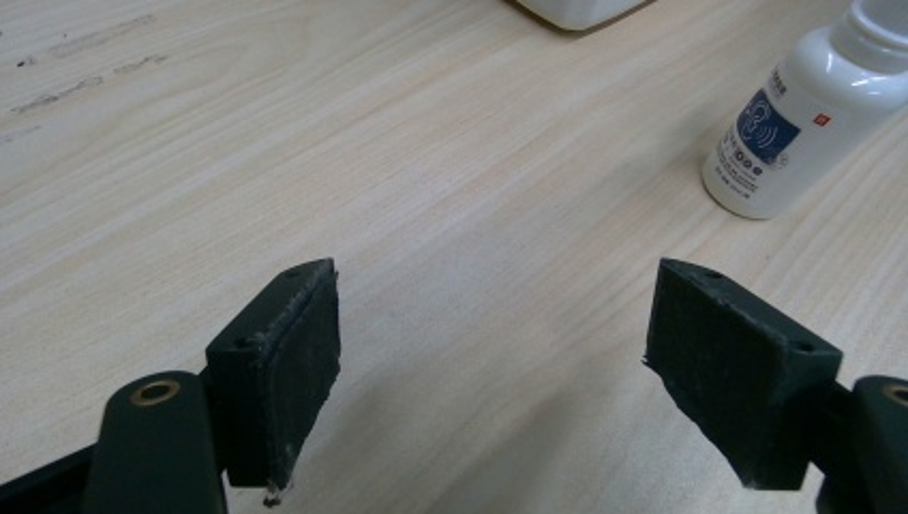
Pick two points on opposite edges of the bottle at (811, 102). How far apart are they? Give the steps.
Physical size ≈ 3.0 cm
Edge pixels: (778, 63), (852, 149)
Size in the image = √((852 - 778)² + (149 - 63)²) = 113 px
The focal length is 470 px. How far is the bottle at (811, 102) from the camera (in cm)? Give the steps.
Depth = focal length · physical size / size in the image = 470 · 3.0 / 113 = 12.5 cm
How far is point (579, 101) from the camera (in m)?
0.180
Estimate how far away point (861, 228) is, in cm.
15.9
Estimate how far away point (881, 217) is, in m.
0.162
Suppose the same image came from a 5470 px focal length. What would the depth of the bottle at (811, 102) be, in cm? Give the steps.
Depth = focal length · physical size / size in the image = 5470 · 3.0 / 113 = 145.2 cm
